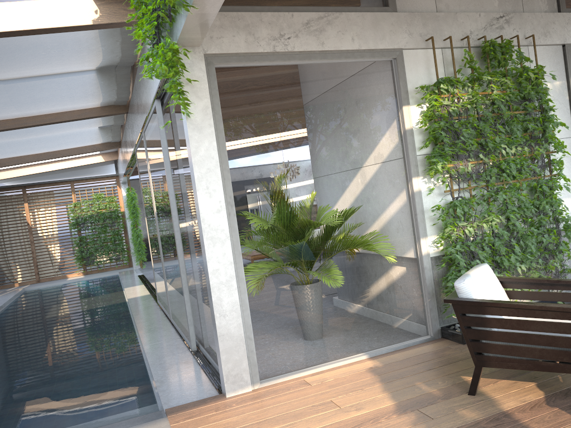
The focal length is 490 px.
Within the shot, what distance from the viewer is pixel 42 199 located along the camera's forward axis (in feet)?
52.7

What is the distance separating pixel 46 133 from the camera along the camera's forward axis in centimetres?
962

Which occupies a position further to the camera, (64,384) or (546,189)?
(64,384)

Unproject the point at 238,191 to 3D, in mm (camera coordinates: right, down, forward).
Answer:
(-375, -180, 3939)

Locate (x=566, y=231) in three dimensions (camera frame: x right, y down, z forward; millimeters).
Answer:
(2799, 175, 4930)

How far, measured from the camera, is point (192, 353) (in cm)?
523

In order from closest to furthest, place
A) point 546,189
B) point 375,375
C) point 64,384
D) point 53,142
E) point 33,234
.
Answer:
point 375,375, point 546,189, point 64,384, point 53,142, point 33,234

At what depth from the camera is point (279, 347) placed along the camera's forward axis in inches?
159

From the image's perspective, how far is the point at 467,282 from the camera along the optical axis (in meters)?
3.28

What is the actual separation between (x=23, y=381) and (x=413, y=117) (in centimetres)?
486

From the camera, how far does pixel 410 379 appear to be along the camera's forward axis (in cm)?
366

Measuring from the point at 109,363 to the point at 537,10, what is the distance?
19.4 feet

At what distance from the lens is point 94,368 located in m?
5.44

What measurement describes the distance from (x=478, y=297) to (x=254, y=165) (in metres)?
1.94

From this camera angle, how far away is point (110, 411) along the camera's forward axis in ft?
13.5

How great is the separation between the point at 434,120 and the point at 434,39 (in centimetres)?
78

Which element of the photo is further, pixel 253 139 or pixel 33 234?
pixel 33 234

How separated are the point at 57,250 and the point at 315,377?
14.5 metres

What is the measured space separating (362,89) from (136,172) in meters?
14.4

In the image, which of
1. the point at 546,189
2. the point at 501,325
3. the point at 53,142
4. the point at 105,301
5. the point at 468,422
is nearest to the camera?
the point at 468,422

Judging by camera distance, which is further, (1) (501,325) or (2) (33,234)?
(2) (33,234)

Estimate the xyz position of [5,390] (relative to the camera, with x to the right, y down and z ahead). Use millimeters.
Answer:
(-2870, 1814, 5065)

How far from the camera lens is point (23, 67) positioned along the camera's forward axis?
225 inches
